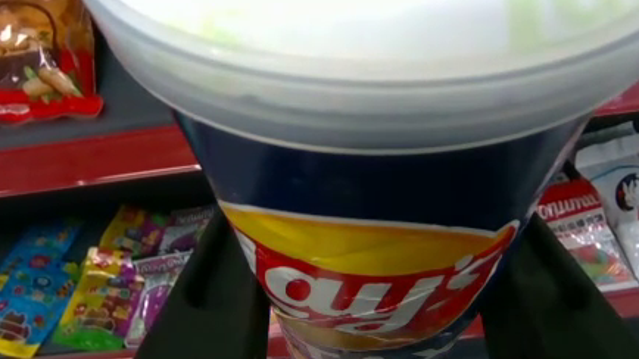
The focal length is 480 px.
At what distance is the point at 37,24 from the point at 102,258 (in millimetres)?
492

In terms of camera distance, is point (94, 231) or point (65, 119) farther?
point (94, 231)

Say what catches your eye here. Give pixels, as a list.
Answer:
- frosted plastic lid [377, 71]

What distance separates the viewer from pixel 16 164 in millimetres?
402

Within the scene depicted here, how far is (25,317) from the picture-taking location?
77.0 centimetres

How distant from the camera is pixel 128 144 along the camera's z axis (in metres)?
0.387

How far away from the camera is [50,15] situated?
40.7 cm

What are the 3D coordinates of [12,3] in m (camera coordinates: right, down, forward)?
(-0.256, -0.147, 0.407)

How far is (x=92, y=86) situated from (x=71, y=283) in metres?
0.501

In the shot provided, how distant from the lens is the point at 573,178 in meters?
0.746

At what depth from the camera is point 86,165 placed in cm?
39.7

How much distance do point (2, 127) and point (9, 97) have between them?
0.092 feet

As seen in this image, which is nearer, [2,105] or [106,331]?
[2,105]

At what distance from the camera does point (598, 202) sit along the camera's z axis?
0.703 m

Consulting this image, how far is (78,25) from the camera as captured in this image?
426 mm

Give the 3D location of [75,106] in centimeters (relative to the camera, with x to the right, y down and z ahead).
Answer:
(-20.2, -6.0, 40.3)

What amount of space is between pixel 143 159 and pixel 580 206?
2.031ft

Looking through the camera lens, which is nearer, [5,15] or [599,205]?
[5,15]
